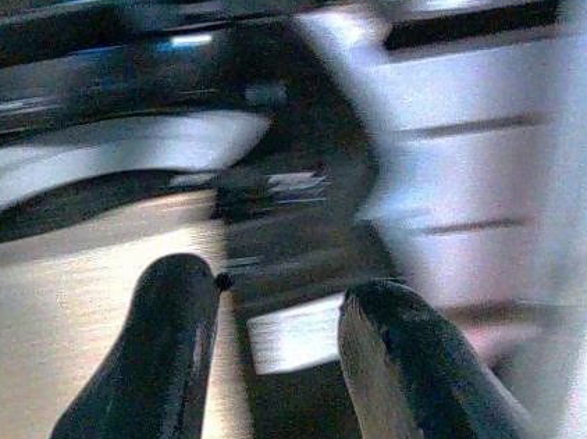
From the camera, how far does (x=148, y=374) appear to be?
0.065m

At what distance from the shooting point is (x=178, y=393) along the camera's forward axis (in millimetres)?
63

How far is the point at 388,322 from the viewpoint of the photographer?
0.084 metres

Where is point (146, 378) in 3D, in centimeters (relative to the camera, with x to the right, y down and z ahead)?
(-1.7, 1.9, 6.4)

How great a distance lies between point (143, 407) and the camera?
0.060m

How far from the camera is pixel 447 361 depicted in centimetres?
7.2

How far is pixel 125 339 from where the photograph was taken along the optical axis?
71 millimetres

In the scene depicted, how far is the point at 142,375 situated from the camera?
0.064 m

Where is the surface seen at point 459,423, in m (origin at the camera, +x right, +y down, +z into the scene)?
(0.018, 0.022, 0.063)

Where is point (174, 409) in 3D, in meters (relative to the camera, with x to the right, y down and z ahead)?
(-0.013, 0.021, 0.061)

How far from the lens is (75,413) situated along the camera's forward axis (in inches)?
2.38

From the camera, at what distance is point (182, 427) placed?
6.0 cm
